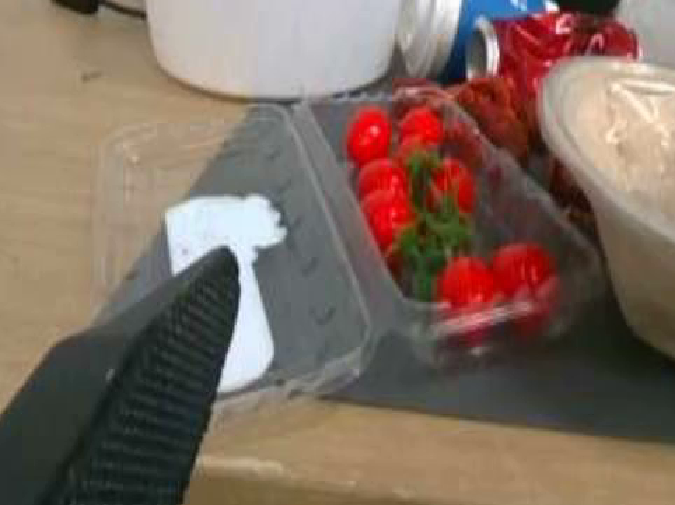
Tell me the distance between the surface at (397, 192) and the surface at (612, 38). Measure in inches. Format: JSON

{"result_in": 10.2}

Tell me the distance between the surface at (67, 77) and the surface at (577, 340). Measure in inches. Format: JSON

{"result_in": 15.1}

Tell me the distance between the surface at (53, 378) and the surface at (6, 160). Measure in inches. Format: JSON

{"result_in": 13.6}

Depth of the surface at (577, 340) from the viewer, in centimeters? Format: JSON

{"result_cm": 28.2}

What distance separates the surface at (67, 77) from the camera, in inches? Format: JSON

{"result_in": 20.0}

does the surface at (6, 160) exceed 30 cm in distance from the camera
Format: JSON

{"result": true}

